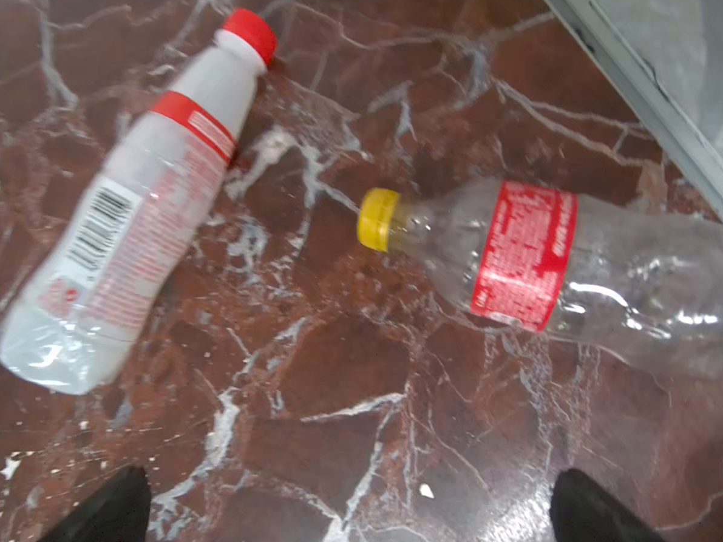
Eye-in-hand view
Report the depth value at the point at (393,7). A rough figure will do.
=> I'd estimate 0.24 meters.
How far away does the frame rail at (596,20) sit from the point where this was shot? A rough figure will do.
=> It's about 0.24 meters away.
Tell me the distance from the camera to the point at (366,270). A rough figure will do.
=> Maybe 0.23 meters.
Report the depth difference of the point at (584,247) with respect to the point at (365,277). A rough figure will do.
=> Roughly -0.07 meters.
